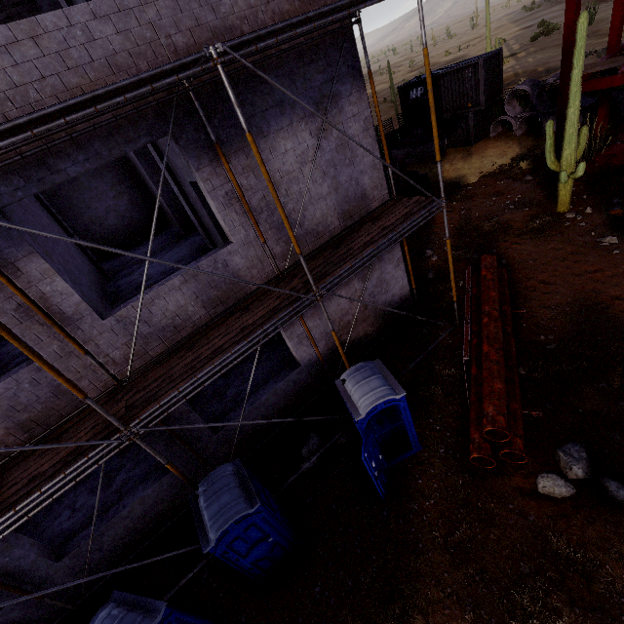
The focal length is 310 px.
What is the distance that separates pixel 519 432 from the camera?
21.2 feet

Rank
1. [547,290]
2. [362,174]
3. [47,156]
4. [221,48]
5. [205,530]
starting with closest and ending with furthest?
[221,48] < [47,156] < [205,530] < [362,174] < [547,290]

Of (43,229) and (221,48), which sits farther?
(43,229)

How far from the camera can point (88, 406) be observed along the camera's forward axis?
6.15 metres

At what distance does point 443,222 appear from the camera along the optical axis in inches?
614

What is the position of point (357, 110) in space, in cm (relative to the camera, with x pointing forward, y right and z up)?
(737, 107, 475)

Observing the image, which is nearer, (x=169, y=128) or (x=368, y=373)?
(x=169, y=128)

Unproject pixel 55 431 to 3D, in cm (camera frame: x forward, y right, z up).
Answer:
(566, -466, -217)

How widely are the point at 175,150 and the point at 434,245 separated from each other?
36.6 feet

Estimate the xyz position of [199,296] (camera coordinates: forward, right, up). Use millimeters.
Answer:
(6688, -2414, 324)

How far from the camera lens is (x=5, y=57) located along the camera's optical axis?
4.20 metres

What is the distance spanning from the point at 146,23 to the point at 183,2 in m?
0.73

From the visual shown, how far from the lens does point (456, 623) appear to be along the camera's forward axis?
16.8 feet

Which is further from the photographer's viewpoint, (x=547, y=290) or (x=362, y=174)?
(x=547, y=290)

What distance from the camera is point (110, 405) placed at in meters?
5.68

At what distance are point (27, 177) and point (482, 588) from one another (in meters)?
9.87

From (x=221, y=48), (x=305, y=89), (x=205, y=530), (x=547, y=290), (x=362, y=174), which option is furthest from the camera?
(x=547, y=290)

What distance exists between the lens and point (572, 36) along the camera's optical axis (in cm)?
1141

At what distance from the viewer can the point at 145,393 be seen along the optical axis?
221 inches

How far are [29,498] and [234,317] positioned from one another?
413cm

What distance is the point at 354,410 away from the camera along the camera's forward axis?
632 centimetres

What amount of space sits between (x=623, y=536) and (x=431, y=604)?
134 inches

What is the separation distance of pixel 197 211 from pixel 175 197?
415cm
